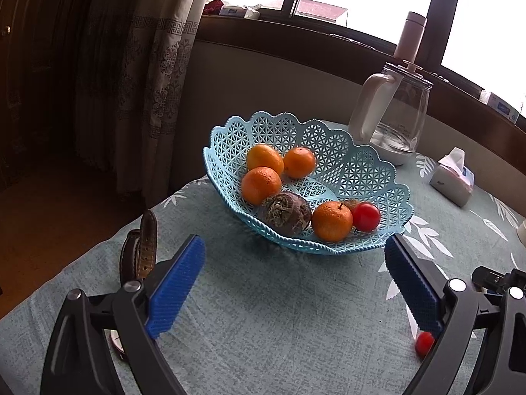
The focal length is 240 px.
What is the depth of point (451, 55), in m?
0.62
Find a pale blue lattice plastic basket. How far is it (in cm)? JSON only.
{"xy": [349, 170], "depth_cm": 30.8}
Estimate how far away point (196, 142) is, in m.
0.94
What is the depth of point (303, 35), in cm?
64.7
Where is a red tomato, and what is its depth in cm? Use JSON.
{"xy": [367, 215], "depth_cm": 21.6}
